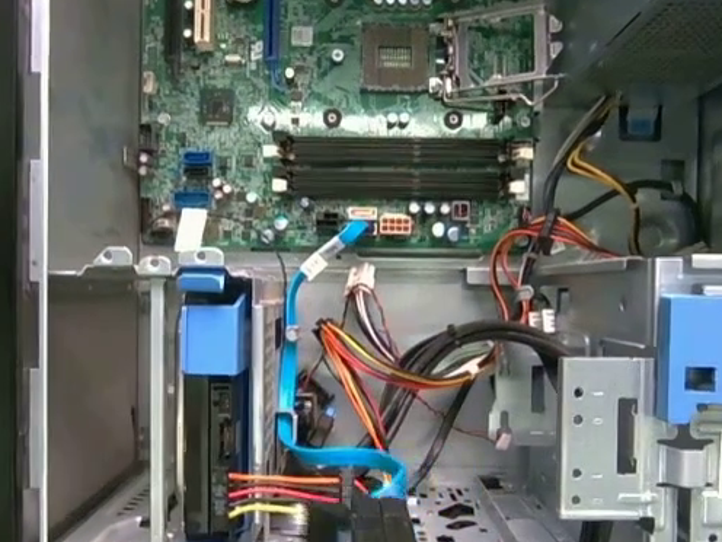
larger camera distance the surface at <629, 238> or the blue-railed disk at pixel <211, 427> = The surface at <629, 238>.
distance to the surface at <580, 61> minus distance to the surface at <679, 299> = 11.0 centimetres.
the surface at <191, 364> camera depth = 21.8 centimetres.
the surface at <472, 19> distance from lens = 35.7 centimetres.
sensor-to-surface at <711, 296> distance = 20.7 centimetres.
